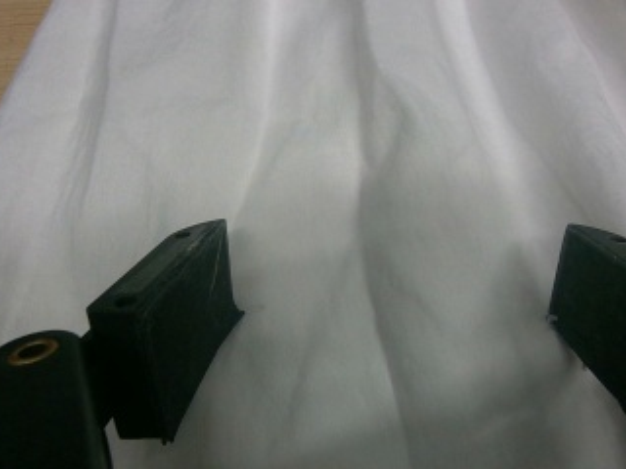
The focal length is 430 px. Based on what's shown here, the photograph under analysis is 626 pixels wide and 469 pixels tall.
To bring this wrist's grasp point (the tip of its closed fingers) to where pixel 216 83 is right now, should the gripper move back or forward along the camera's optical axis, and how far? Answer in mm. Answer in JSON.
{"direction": "forward", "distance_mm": 33}

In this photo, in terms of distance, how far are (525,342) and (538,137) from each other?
0.069m

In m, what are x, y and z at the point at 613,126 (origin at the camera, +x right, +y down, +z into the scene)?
(0.091, -0.033, 0.120)

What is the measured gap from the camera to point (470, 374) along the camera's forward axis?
0.082m

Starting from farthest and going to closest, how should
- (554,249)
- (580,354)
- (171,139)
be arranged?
(171,139) → (554,249) → (580,354)

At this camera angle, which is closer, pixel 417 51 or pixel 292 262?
pixel 292 262

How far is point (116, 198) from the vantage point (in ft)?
0.412

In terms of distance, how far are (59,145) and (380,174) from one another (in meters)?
0.100

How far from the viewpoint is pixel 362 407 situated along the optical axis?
0.083m

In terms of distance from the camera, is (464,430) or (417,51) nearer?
(464,430)

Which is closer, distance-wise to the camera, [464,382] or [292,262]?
[464,382]

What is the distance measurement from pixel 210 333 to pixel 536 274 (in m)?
0.075

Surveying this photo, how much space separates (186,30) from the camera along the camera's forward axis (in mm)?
159

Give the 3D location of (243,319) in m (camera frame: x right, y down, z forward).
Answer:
(-0.015, 0.018, 0.094)

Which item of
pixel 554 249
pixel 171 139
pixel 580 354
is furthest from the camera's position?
pixel 171 139

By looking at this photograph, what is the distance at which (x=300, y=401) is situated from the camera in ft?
0.277

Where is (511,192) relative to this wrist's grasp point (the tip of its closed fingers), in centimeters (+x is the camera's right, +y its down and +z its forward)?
(3.5, -1.9, 0.3)

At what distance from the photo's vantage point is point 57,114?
14.7 centimetres

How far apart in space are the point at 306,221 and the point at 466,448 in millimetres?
67

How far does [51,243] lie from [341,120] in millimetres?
89

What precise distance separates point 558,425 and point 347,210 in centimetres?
7.1

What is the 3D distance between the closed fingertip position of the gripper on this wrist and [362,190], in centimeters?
2.3

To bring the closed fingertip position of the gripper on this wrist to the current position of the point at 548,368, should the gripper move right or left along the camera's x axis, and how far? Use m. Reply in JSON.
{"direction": "right", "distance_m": 0.027}

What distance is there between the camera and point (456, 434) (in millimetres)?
78

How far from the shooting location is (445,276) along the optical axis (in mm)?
105

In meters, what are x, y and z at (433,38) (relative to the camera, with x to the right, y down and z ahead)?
(0.042, -0.069, 0.145)

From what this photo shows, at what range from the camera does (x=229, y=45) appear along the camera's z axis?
0.153 meters
